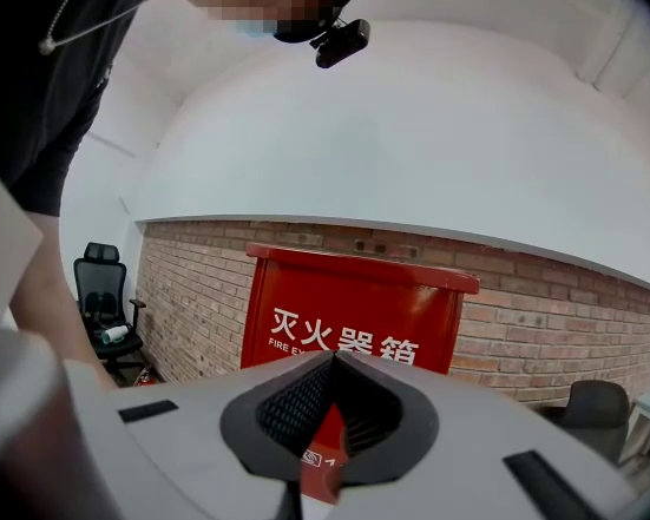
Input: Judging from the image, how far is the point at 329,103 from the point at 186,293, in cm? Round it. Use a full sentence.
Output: The real-world distance between the point at 329,103 and the point at 186,293 is approximately 136 cm.
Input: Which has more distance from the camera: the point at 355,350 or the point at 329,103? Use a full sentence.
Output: Between the point at 329,103 and the point at 355,350, the object deeper in the scene is the point at 329,103.
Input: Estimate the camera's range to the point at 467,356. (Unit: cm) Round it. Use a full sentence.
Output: Along the camera's viewing axis, the point at 467,356 is 46 cm out.
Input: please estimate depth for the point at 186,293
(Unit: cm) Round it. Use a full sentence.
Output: The range from the camera to the point at 186,293 is 102 cm.
